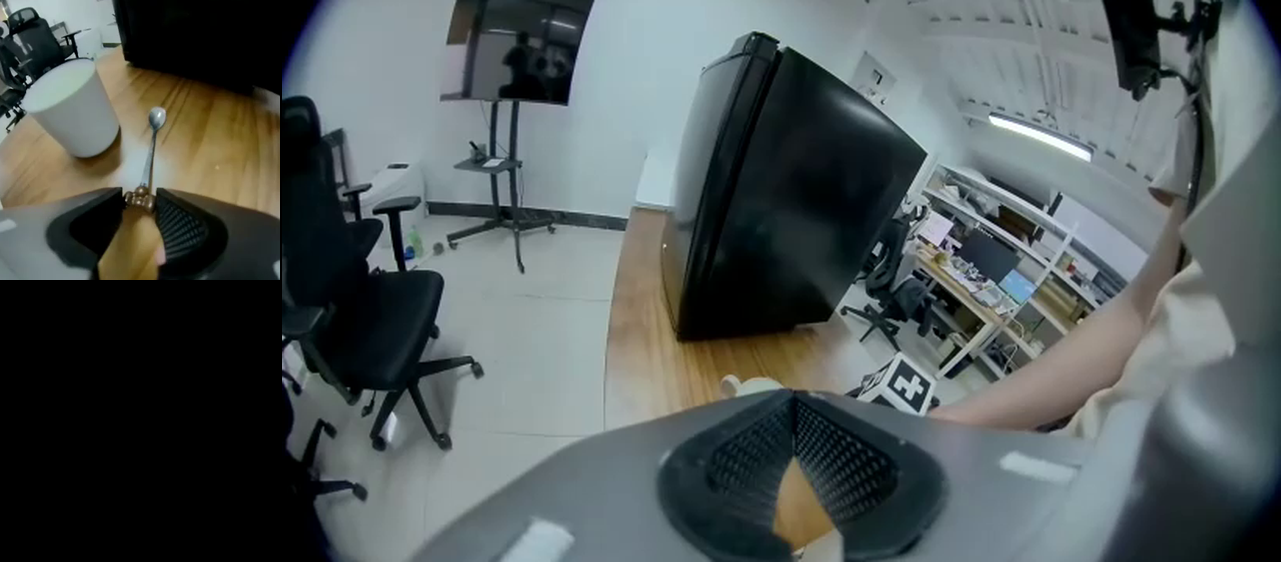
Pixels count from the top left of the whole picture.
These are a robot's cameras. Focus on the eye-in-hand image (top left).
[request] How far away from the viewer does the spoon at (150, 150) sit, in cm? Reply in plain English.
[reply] The estimated depth of the spoon at (150, 150) from the camera is 15.2 cm.
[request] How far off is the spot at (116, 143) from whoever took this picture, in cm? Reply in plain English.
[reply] The depth of the spot at (116, 143) is 16.4 cm.
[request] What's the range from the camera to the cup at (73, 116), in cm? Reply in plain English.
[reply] Looking through the camera, the cup at (73, 116) is about 10.0 cm away.
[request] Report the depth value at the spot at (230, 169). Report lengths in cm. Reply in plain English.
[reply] From where the picture was taken, the spot at (230, 169) is about 12.5 cm away.
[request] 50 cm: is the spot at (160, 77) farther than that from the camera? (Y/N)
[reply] N
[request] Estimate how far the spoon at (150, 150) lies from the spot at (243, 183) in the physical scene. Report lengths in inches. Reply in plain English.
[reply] The vector from the spot at (243, 183) to the spoon at (150, 150) has a length of 4.5 in.
